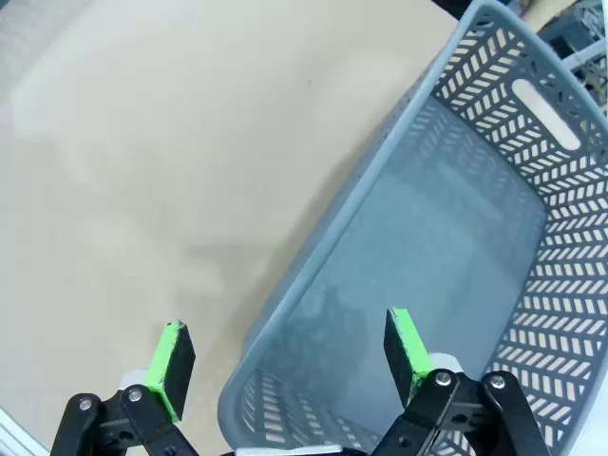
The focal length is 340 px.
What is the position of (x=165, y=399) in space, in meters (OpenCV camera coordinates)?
(-0.041, 0.049, 0.090)

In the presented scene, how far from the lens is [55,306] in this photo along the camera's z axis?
21.5 cm

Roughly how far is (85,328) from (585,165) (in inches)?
17.26

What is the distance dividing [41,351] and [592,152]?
486mm

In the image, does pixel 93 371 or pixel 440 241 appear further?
pixel 440 241

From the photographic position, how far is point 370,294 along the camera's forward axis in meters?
0.260

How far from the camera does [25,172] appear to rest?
21.9cm

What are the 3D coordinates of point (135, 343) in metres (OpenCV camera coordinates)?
(-0.123, 0.079, 0.226)

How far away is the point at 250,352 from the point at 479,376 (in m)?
0.249

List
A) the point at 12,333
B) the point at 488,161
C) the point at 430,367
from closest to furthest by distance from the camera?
the point at 430,367 → the point at 12,333 → the point at 488,161

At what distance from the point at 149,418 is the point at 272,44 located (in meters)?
0.293

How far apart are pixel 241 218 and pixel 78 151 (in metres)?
0.147

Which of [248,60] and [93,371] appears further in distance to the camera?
[248,60]

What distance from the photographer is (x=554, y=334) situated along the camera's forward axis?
0.730ft

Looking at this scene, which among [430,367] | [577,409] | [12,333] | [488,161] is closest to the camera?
[430,367]

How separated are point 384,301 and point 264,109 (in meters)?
0.179

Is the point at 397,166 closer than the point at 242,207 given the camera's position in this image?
No

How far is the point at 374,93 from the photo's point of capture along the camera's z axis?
286mm

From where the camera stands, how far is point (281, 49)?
0.274 m

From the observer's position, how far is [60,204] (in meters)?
0.224

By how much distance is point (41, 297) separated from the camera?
213 millimetres

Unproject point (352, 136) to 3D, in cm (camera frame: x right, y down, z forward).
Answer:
(4.1, -8.2, 27.7)

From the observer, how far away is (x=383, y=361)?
0.840 feet
